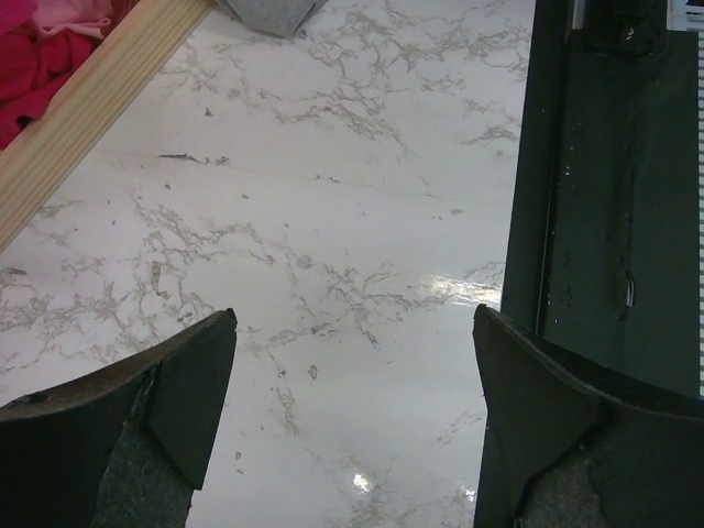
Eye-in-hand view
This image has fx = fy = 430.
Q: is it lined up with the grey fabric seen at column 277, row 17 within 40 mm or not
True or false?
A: false
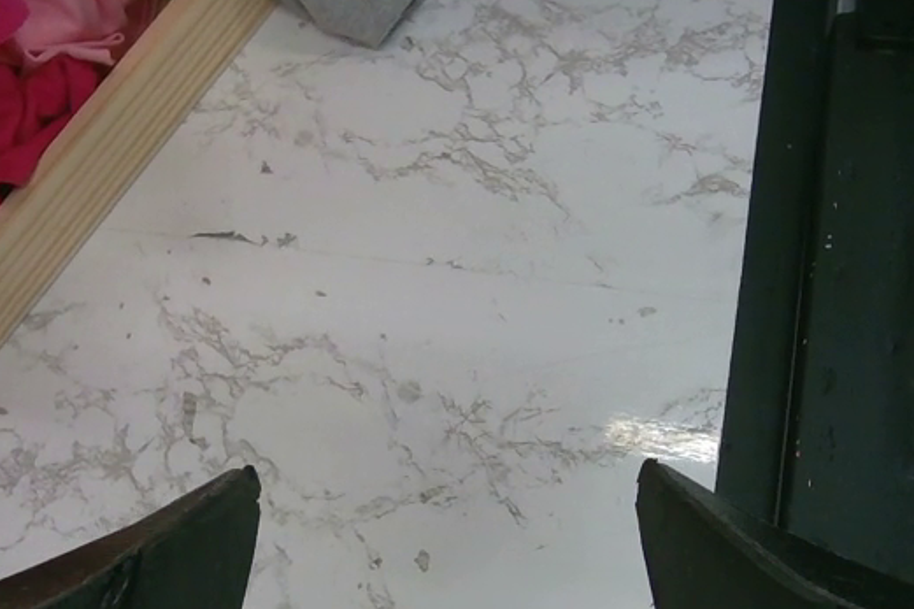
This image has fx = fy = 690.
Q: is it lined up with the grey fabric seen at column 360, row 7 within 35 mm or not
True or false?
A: false
